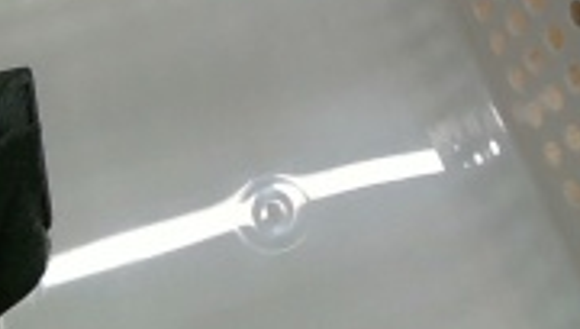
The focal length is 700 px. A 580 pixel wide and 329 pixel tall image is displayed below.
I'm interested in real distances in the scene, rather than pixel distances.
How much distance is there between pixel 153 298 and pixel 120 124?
6.3 cm

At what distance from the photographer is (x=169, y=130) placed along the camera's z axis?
0.256 metres

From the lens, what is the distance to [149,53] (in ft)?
0.866

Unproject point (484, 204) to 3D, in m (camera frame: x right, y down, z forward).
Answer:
(0.071, 0.014, 0.256)

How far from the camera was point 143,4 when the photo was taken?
270 millimetres

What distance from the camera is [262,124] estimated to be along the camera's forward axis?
259mm

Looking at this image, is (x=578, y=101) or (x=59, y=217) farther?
(x=59, y=217)

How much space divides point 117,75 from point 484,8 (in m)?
0.141

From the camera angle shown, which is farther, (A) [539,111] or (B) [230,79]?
(B) [230,79]

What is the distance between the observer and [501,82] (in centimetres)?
25.9

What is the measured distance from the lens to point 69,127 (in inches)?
9.97

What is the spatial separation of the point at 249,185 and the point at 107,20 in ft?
0.279

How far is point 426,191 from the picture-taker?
0.256 meters

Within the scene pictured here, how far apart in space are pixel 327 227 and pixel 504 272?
0.065 m

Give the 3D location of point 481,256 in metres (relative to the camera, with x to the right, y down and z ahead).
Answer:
(0.068, 0.032, 0.250)

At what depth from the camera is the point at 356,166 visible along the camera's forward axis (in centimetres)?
25.7

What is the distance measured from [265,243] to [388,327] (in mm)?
50

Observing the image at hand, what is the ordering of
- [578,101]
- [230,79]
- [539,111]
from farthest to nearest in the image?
1. [230,79]
2. [539,111]
3. [578,101]

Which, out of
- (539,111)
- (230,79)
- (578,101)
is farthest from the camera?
(230,79)

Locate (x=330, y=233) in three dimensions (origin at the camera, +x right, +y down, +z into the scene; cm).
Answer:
(1.4, 2.4, 24.9)

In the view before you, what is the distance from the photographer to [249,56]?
267 mm

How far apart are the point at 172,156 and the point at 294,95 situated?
5.1 cm
